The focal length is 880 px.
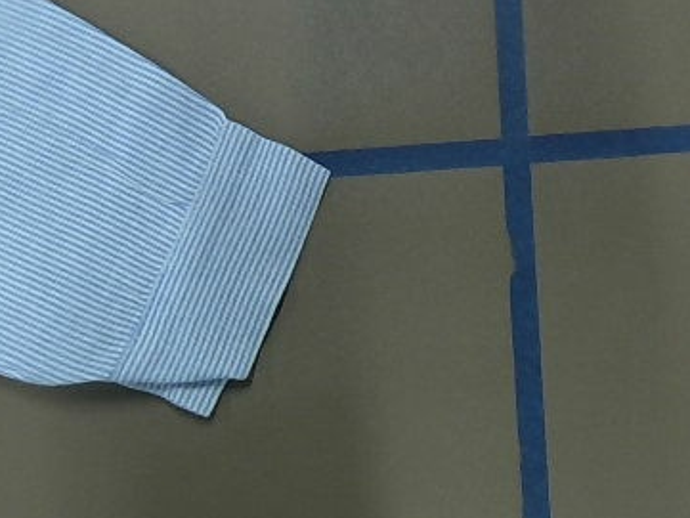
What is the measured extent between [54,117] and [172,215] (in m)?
0.060

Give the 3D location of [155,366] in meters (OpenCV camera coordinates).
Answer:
(-0.069, 0.039, 0.324)

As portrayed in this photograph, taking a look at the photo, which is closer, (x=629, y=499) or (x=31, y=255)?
(x=629, y=499)

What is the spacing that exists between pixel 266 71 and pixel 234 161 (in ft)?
0.121

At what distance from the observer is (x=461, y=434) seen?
31.8 centimetres

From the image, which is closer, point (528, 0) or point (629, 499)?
point (629, 499)

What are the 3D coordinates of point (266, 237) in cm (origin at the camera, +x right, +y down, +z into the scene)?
(-2.9, -0.8, 33.1)

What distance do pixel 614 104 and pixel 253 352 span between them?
0.161m

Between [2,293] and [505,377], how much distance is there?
0.190 metres

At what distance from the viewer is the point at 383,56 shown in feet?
1.103

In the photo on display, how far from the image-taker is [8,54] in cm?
34.7

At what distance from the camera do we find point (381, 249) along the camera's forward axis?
329 millimetres

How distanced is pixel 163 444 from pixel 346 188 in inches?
4.64

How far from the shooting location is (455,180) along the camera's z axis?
328 millimetres

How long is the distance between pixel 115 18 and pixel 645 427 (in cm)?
25.1

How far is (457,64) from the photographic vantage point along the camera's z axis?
333mm

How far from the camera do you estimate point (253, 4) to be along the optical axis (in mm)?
344

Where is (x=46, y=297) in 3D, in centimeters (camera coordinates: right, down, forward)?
(-11.0, 1.4, 33.2)

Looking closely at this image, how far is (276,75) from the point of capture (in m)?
0.340

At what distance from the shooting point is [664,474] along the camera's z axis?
310 mm
